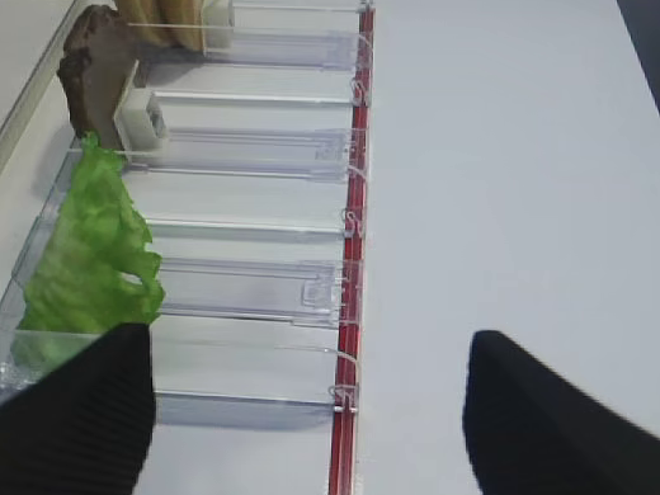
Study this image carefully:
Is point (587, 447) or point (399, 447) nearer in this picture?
point (587, 447)

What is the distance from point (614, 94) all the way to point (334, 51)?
0.203 meters

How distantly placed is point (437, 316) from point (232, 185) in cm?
15.1

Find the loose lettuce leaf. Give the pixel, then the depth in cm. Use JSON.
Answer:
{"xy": [85, 264], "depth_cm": 28.1}

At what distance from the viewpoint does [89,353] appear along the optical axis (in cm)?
10.1

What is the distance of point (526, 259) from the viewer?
35.4 centimetres

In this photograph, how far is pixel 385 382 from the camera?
12.20 inches

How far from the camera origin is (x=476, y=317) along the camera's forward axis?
1.089 ft

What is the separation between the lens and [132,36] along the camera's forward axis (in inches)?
15.12

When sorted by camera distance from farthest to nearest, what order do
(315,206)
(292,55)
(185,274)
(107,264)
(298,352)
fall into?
(292,55)
(315,206)
(185,274)
(298,352)
(107,264)

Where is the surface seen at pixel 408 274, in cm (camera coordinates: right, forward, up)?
(4.4, 34.8, -1.5)

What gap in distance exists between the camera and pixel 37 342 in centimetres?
30.0

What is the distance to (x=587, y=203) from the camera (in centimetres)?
37.8

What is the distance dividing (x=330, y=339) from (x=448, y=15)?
0.305 m

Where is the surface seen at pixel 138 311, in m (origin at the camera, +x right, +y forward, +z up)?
(-0.087, 0.283, -0.029)

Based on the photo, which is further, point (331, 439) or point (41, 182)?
point (41, 182)

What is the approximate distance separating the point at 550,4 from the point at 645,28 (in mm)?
157

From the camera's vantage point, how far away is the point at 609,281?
1.133 ft
